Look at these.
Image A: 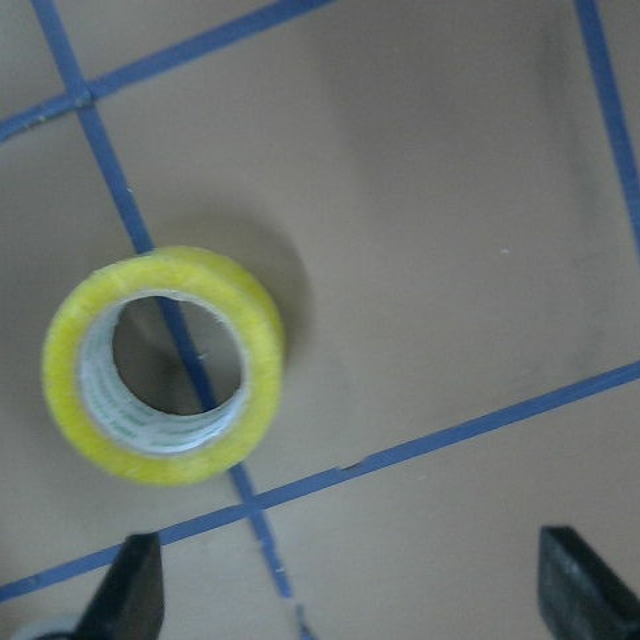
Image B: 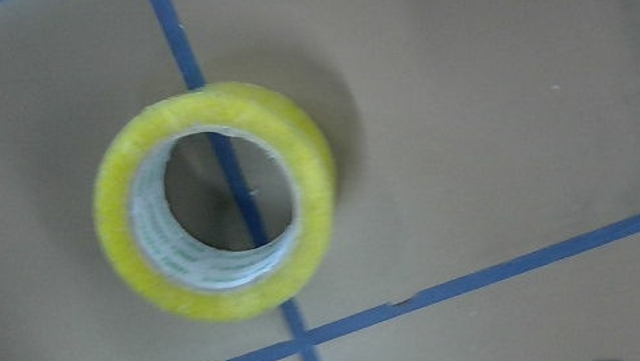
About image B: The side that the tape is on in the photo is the left.
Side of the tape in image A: left.
